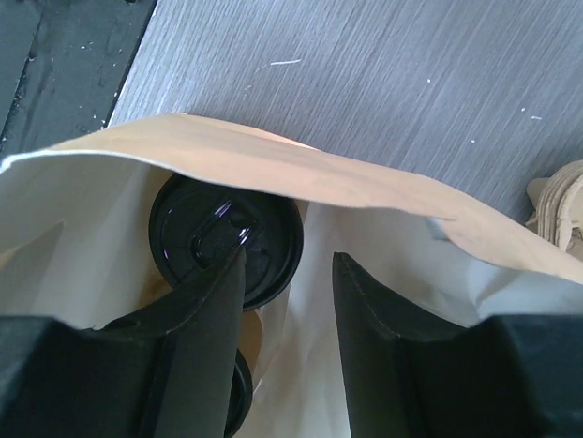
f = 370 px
Q: what depth is the spot at (427, 154) at
Roughly is fine.
A: Looks like 33 cm.
Q: what is distance of the spot at (41, 31) to the camera
Roughly is fine.
A: Somewhere near 25 cm.
Q: Checking: how far is the spot at (496, 10) from my camera right now? Roughly is fine.
A: Around 30 cm.
Q: Quick one: depth of the spot at (18, 14)? Roughly is fine.
A: Maybe 25 cm.
